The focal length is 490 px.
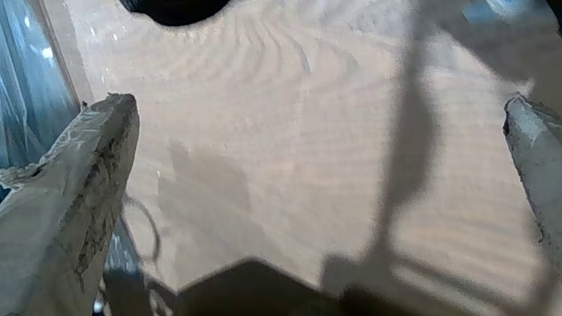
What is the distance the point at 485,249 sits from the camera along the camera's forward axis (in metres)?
0.29

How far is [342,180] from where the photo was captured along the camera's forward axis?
1.106 feet

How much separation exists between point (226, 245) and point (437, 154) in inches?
9.93

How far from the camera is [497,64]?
23.8 cm

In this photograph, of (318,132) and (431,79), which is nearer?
(431,79)

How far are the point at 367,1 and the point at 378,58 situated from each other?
0.107 feet

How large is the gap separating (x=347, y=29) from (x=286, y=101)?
0.245ft

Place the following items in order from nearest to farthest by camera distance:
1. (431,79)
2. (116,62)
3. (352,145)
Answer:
(431,79) < (352,145) < (116,62)

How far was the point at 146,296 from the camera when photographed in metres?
0.65

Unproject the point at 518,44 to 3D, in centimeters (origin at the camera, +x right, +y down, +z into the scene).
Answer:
(11.3, -5.4, 22.8)

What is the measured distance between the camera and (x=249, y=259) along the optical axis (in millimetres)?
455

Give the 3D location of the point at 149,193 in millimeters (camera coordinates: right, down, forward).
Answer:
(-141, 38, 522)

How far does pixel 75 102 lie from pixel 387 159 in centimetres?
37.6

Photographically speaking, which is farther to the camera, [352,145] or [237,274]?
[237,274]

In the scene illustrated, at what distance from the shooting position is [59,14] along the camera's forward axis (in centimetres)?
47.9

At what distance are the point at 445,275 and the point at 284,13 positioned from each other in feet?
0.66

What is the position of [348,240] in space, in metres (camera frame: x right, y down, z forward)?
(0.050, 0.061, 0.359)

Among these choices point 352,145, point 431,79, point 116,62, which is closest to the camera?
point 431,79

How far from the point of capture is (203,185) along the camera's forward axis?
0.45 metres

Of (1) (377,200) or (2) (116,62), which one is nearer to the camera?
(1) (377,200)

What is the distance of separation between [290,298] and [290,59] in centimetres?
22.6

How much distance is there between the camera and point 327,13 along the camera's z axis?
286mm

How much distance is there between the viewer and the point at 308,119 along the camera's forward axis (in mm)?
331
